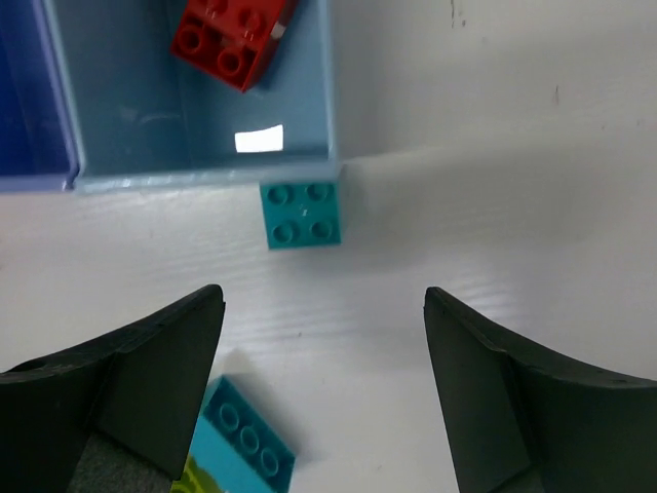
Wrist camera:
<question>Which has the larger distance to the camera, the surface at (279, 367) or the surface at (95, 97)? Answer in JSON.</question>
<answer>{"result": "surface at (279, 367)"}</answer>
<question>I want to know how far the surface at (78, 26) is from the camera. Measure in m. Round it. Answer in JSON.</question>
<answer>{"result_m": 0.11}</answer>
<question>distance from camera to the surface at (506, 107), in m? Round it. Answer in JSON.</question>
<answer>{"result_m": 0.17}</answer>
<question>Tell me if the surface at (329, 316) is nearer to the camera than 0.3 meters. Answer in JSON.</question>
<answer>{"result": true}</answer>
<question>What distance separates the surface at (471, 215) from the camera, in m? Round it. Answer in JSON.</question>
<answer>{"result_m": 0.18}</answer>
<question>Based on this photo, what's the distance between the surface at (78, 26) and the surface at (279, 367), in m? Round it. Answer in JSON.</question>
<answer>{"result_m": 0.16}</answer>
